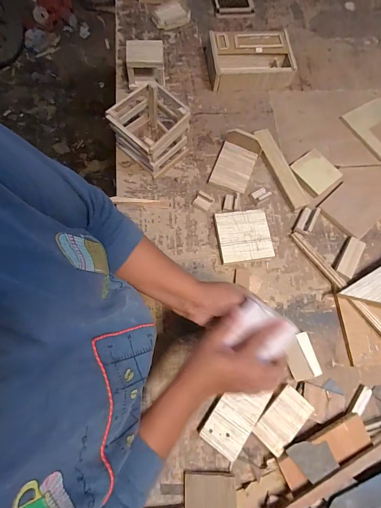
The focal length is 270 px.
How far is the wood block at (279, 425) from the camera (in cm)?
50.4
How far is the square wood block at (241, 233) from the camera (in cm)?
61.1
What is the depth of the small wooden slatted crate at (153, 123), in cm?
62.1
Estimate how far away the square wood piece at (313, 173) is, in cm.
66.7
